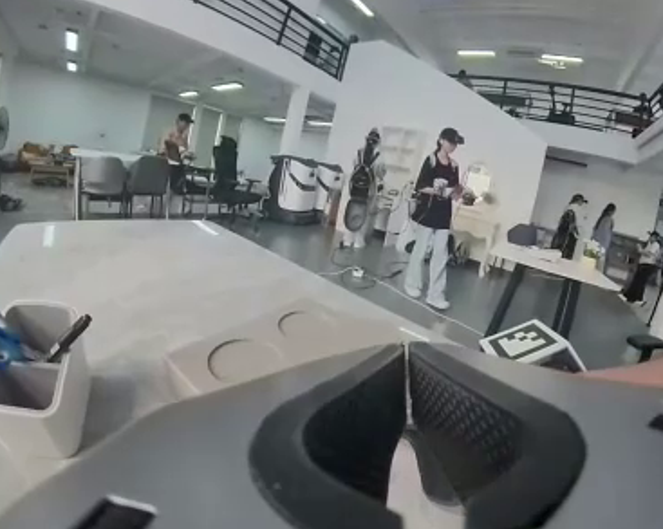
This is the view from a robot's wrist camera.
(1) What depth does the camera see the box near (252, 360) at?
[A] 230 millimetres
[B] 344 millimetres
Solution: [B] 344 millimetres
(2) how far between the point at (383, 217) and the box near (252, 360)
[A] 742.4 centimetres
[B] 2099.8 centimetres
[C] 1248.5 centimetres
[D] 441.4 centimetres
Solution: [D] 441.4 centimetres
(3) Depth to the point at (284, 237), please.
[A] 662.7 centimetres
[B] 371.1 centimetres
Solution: [B] 371.1 centimetres
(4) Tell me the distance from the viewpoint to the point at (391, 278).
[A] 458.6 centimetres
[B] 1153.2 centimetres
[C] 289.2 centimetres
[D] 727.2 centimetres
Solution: [C] 289.2 centimetres
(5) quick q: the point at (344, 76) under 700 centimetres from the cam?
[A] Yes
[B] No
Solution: [A] Yes
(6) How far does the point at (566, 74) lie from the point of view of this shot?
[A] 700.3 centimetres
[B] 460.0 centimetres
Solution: [B] 460.0 centimetres
